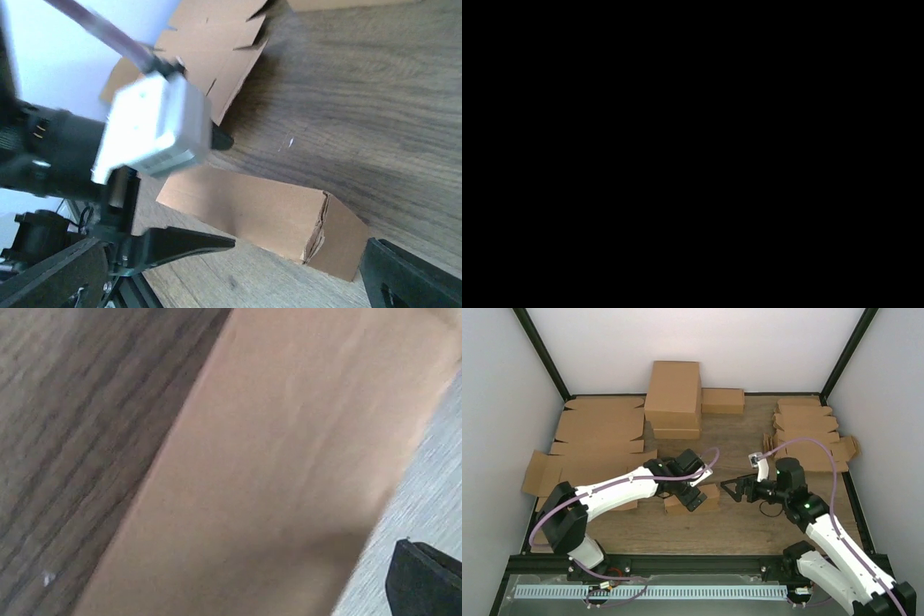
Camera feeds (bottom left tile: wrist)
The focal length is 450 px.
| lateral gap from the jaws to the paper box at (x=291, y=460) (centimetres; use signs: + is right) | 2.4 |
| the paper box at (x=291, y=460) offset from the gripper tips along pointing direction (centimetres) | 1.6 |
